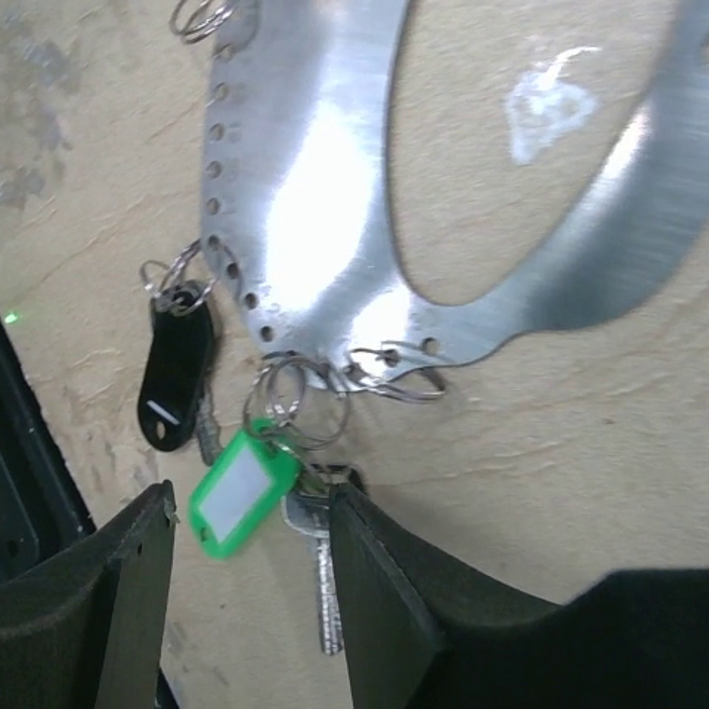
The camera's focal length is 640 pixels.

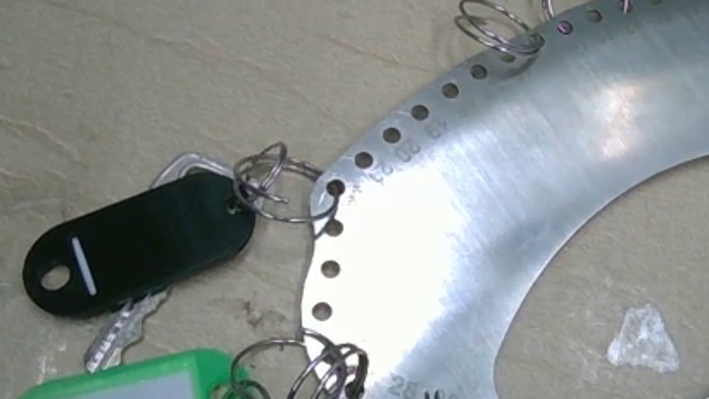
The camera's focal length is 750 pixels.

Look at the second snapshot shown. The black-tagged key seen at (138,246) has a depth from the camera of 15.7 centimeters.
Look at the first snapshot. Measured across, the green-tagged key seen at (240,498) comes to 2.1 centimeters.
